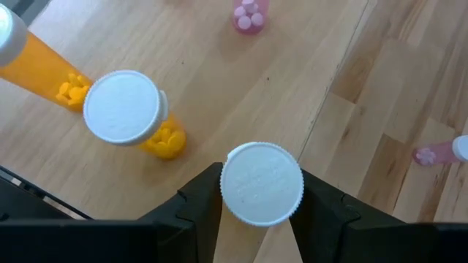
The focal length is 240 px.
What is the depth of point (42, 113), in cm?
14.3
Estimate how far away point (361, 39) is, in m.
0.330
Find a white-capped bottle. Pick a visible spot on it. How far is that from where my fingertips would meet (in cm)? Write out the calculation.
Where the fingertips would meet: at (257, 174), depth ≈ 11.0 cm
White-capped bottle: at (261, 182), depth ≈ 7.1 cm
Forward = object depth - fingertip depth = 7.1 - 11.0 = -3.9 cm
Right of the fingertips ≈ -0.2 cm
Down from the fingertips ≈ -0.4 cm
Straight-line distance = sqrt(forward^2 + right^2 + down^2) = sqrt((-3.9)^2 + (-0.2)^2 + (-0.4)^2) = 3.9 cm
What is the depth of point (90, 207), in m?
0.132
